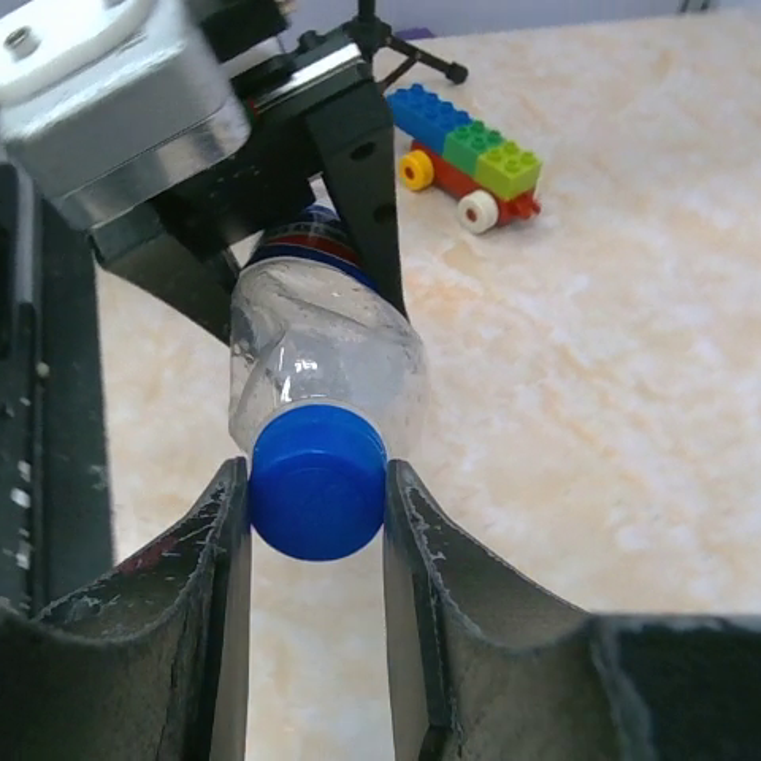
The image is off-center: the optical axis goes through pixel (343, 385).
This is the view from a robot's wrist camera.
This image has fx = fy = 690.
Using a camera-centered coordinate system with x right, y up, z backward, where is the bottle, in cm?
-0.4, 1.0, -17.8
